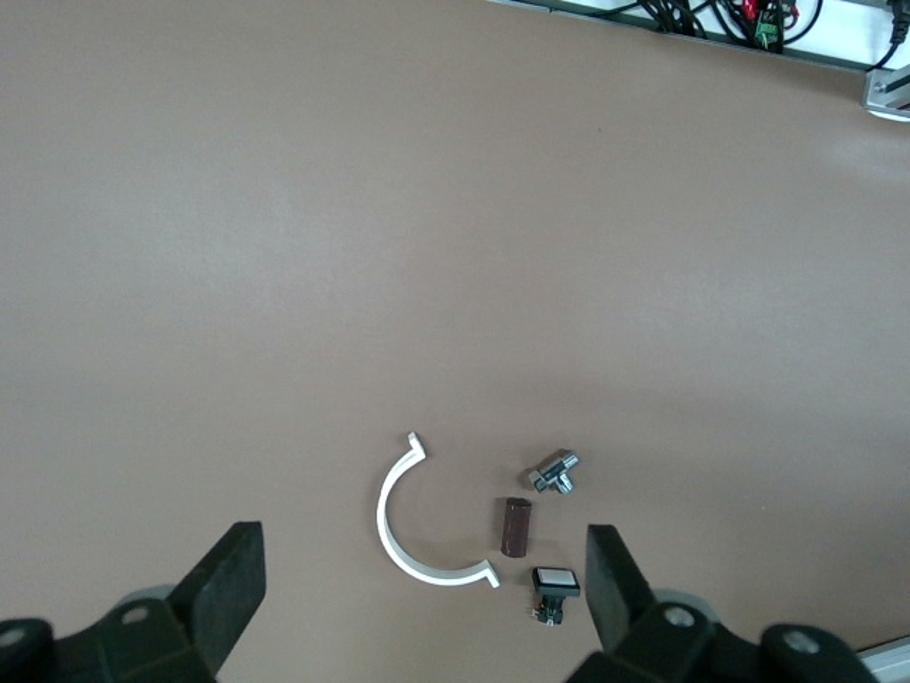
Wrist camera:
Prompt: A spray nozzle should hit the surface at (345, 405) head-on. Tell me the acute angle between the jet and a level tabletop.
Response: 90°

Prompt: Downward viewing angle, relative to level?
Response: 85°

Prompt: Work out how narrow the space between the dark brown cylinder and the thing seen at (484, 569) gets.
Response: 2 centimeters

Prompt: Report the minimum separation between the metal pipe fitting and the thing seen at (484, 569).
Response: 9 centimeters

